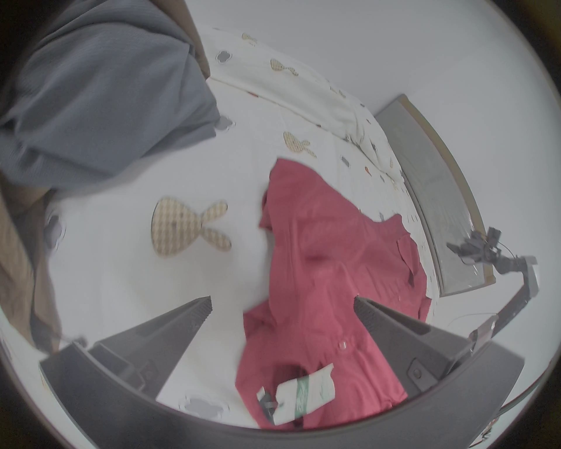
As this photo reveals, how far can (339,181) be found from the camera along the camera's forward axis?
12.60 inches

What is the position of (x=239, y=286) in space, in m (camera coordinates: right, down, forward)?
(-0.041, 0.060, 0.141)

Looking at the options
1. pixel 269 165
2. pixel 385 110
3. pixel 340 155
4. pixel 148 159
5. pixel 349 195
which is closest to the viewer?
pixel 148 159

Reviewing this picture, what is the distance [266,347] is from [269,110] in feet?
1.363

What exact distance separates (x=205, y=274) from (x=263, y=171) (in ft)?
0.510

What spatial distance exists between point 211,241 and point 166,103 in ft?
0.474

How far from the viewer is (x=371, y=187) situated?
1.406ft

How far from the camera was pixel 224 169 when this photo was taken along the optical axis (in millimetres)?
181

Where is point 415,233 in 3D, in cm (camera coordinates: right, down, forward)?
(64.1, 4.2, 57.5)

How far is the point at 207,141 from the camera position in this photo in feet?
0.597

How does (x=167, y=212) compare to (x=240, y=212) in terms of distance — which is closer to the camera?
(x=167, y=212)

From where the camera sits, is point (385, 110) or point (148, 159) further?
point (385, 110)

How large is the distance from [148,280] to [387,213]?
1.866ft

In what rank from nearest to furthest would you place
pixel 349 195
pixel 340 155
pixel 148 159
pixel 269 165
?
pixel 148 159
pixel 269 165
pixel 349 195
pixel 340 155

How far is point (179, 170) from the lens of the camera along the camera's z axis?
14.8cm

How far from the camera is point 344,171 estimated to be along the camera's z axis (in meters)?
0.360

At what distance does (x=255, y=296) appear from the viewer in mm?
145

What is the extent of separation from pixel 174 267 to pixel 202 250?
0.031 metres

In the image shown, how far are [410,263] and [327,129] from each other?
510mm

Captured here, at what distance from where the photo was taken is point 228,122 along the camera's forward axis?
0.216 m

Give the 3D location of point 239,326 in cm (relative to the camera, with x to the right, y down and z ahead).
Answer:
(-3.9, 9.7, 12.5)

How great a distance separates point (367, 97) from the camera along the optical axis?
81.1cm
